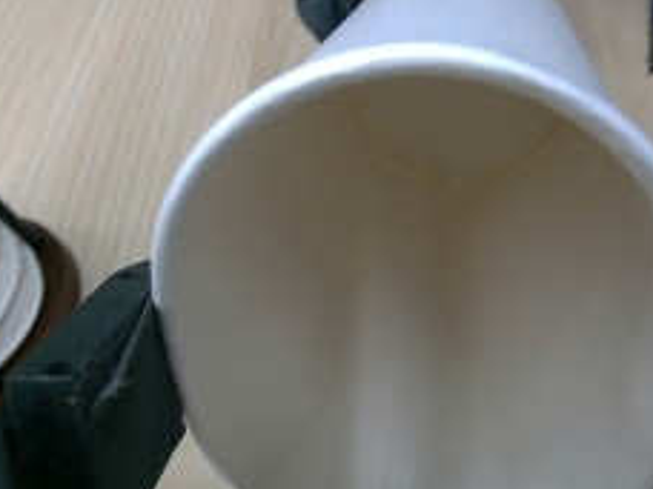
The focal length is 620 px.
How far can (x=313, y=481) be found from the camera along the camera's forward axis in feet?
0.301

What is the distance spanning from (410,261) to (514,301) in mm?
28

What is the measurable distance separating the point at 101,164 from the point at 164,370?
10.09 inches

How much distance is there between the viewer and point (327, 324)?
0.111 meters

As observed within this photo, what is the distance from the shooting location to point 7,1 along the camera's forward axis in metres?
0.437

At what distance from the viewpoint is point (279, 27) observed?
336mm

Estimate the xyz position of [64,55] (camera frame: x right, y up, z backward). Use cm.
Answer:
(-15.6, 11.3, -37.9)

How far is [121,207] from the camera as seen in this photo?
294mm

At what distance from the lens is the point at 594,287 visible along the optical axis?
95 mm

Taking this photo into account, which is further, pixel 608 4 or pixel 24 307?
pixel 608 4

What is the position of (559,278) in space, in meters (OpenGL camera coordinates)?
(0.040, -0.006, -0.105)

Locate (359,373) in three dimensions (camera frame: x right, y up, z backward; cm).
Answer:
(0.6, -2.2, -10.7)

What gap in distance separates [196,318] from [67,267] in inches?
8.21

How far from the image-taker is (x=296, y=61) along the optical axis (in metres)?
0.317

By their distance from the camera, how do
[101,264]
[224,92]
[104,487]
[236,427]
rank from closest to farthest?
[104,487] < [236,427] < [101,264] < [224,92]

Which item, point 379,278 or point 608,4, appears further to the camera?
point 608,4

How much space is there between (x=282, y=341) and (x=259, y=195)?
2.4 cm

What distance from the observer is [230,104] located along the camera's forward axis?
31.3 centimetres

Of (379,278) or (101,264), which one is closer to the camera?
(379,278)

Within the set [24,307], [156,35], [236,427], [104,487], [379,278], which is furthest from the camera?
[156,35]

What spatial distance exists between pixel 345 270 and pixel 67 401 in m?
0.067

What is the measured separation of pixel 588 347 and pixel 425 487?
0.108 feet

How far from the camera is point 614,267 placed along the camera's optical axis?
91 mm
